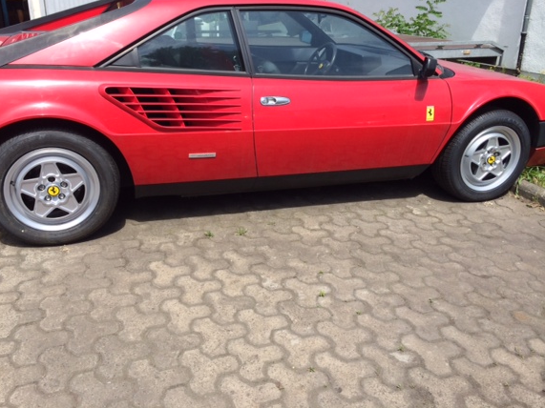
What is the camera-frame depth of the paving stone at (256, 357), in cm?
238.3
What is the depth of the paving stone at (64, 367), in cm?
228.3
